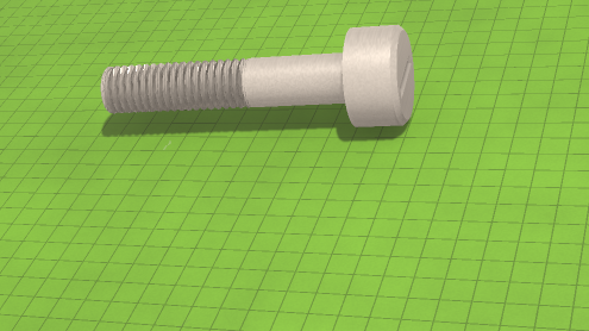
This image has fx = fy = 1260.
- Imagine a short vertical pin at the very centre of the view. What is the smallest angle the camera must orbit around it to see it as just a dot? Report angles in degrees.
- 57°.
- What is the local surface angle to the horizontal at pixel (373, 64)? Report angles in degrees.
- 47°.
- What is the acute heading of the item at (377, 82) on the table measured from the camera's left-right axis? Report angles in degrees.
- 12°.
